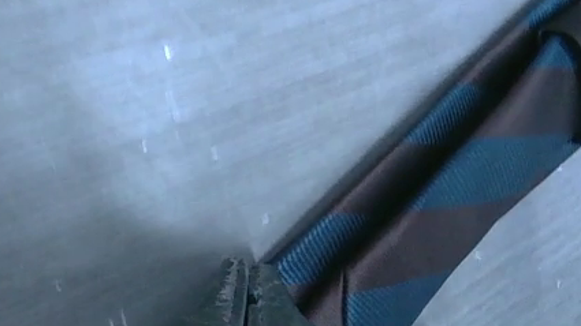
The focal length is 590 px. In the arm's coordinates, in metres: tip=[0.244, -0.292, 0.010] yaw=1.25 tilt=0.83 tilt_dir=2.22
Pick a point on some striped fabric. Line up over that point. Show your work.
Striped fabric: pixel (552, 78)
Where the gripper would land: (242, 275)
Error right in the picture ≈ 0.108 m
Error up in the picture ≈ 0.049 m
Picture right, in the arm's axes = (cos(yaw), sin(yaw)) = (cos(1.25), sin(1.25)) = (0.315, 0.949)
Picture up, in the arm's axes = (-sin(yaw), cos(yaw)) = (-0.949, 0.315)
Move = error right · picture right + error up · picture up = 0.108 · (0.315, 0.949) + 0.049 · (-0.949, 0.315) = (-0.012, 0.118) m
New position = tip + move = (0.244, -0.292) + (-0.012, 0.118) = (0.232, -0.174) m
Distance to move = √((-0.012)² + 0.118²) = 0.119 m
Lined up before the move (within 0.02 m)? 0.119 ≥ 0.02, so no
